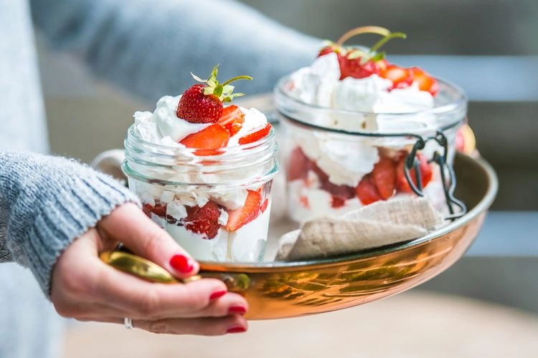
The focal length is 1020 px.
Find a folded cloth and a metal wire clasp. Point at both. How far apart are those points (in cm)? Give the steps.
Folded cloth: at (361, 229), depth ≈ 50.8 cm
Metal wire clasp: at (442, 170), depth ≈ 58.7 cm
Offset in the image plane ≈ 6.2 cm
Depth offset = 58.7 - 50.8 = 7.9 cm
Total distance = √(offset in the image plane² + depth offset²) = √(6.2² + 7.9²) = 10.0 cm
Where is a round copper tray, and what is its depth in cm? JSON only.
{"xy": [361, 265], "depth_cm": 51.2}
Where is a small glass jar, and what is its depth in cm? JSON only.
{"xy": [368, 154], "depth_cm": 60.6}
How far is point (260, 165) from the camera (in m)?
0.527
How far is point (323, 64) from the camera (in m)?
0.637
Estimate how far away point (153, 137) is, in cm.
52.1
